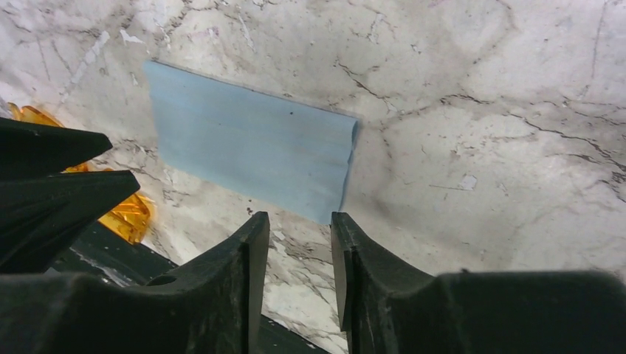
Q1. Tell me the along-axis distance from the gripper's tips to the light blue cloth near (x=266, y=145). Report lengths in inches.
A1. 2.0 inches.

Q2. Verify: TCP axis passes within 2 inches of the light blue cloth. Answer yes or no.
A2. Yes.

